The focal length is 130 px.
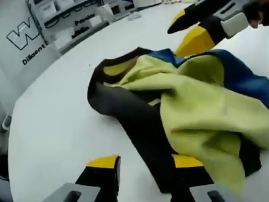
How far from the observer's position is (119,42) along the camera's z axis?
1.658 feet

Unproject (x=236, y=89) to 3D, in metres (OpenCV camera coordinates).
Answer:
(0.140, -0.015, 0.137)

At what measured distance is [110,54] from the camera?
16.85 inches

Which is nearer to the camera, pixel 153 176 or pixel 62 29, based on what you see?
pixel 153 176

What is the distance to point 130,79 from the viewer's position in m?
0.251

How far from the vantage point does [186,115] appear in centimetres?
11.1

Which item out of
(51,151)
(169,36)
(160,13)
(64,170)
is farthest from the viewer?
(160,13)

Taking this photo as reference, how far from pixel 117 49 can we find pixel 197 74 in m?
0.351

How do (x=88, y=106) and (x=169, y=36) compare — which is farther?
(x=169, y=36)

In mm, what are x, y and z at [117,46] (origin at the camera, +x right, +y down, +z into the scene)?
(-71, -212, 473)

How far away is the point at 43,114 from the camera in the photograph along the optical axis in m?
0.324

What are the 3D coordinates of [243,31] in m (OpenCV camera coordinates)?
(0.372, -0.241, 0.279)

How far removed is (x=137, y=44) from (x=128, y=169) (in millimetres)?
385

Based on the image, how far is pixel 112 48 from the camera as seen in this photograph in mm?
471

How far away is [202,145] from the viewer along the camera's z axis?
0.324 feet

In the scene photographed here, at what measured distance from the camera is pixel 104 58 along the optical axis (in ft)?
1.399

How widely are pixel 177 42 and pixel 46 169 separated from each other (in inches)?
17.86

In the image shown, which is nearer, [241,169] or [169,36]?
[241,169]

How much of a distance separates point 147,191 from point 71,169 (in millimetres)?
127

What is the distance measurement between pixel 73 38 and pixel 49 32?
748 millimetres

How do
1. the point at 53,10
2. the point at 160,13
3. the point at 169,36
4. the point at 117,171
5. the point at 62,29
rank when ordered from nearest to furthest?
the point at 117,171 < the point at 169,36 < the point at 160,13 < the point at 53,10 < the point at 62,29

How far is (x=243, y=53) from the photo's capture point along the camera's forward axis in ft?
0.692

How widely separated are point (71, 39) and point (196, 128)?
2211mm
